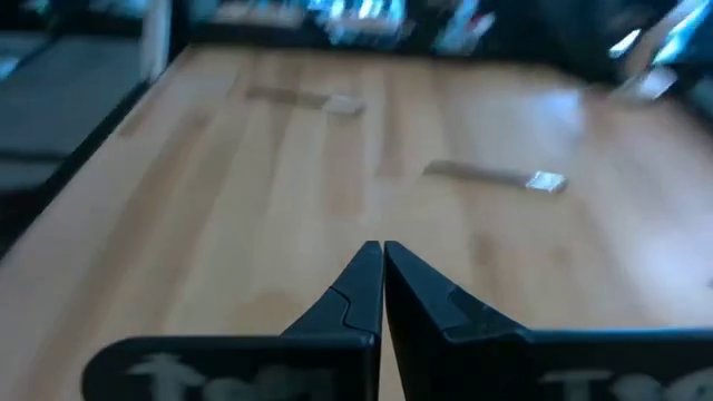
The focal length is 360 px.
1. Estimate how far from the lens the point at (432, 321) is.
6.4 cm.
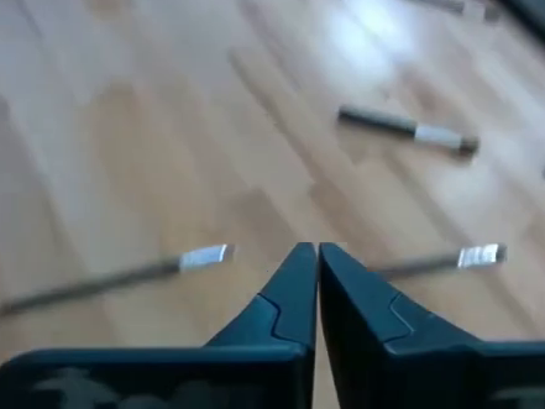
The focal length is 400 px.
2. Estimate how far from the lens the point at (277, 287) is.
7.8 cm.
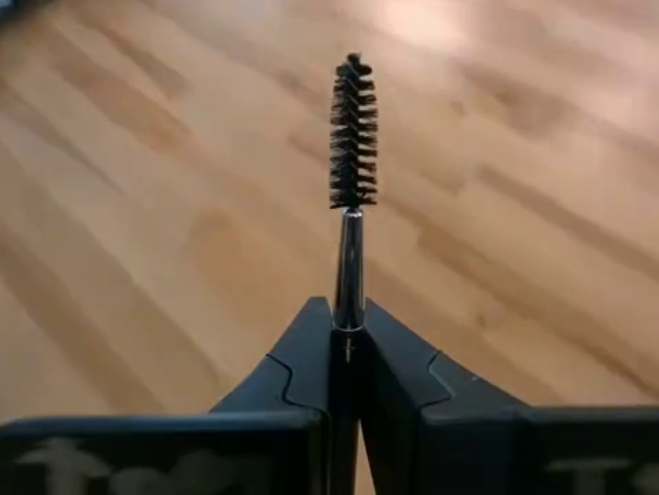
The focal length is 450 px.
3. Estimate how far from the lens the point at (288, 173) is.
38.9 cm.
